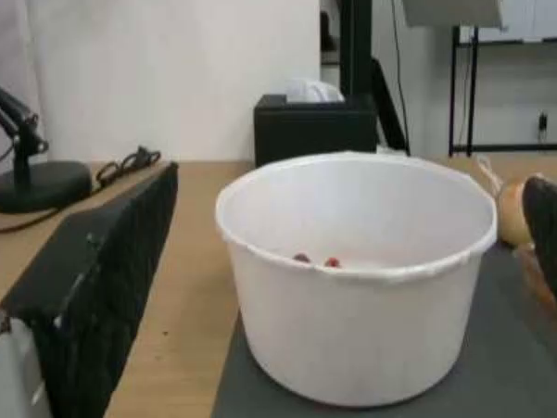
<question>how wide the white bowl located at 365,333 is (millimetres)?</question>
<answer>172 mm</answer>
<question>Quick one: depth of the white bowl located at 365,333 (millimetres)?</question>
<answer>289 mm</answer>
